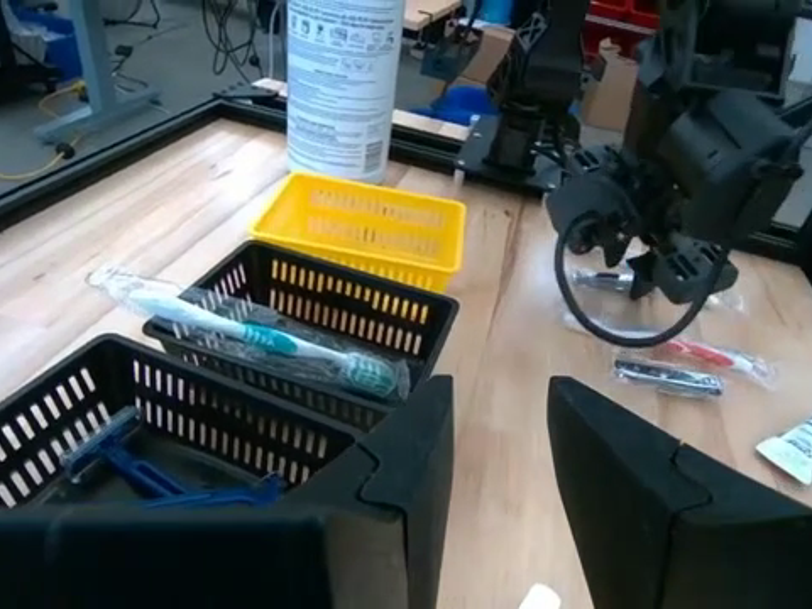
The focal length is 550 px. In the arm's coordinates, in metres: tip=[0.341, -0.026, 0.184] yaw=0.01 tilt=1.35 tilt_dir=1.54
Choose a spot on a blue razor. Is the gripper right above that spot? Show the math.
Blue razor: pixel (129, 466)
Going straight down, the gripper lands: below the image
Offset right in the image ≈ -0.145 m
Offset up in the image ≈ 0.109 m
Image right, in the arm's axes = (cos(yaw), sin(yaw)) = (cos(0.01), sin(0.01)) = (1.000, 0.010)
Image up, in the arm's axes = (-sin(yaw), cos(yaw)) = (-0.010, 1.000)
Move = offset right * image right + offset up * image up = -0.145 * (1.000, 0.010) + 0.109 * (-0.010, 1.000) = (-0.146, 0.108) m
Target = tip + move = (0.341, -0.026) + (-0.146, 0.108) = (0.195, 0.082) m
Distance to move = sqrt((-0.146)^2 + 0.108^2) = 0.182 m
Lined up (within 0.02 m)? 0.182 >= 0.02, so no
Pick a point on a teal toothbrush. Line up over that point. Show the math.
Teal toothbrush: pixel (274, 339)
Going straight down, the gripper lands: below the image
Offset right in the image ≈ -0.090 m
Offset up in the image ≈ 0.178 m
Image right, in the arm's axes = (cos(yaw), sin(yaw)) = (cos(0.01), sin(0.01)) = (1.000, 0.010)
Image up, in the arm's axes = (-sin(yaw), cos(yaw)) = (-0.010, 1.000)
Move = offset right * image right + offset up * image up = -0.090 * (1.000, 0.010) + 0.178 * (-0.010, 1.000) = (-0.092, 0.177) m
Target = tip + move = (0.341, -0.026) + (-0.092, 0.177) = (0.249, 0.151) m
Distance to move = sqrt((-0.092)^2 + 0.177^2) = 0.199 m
Already lined up (within 0.02 m)? 0.199 >= 0.02, so no
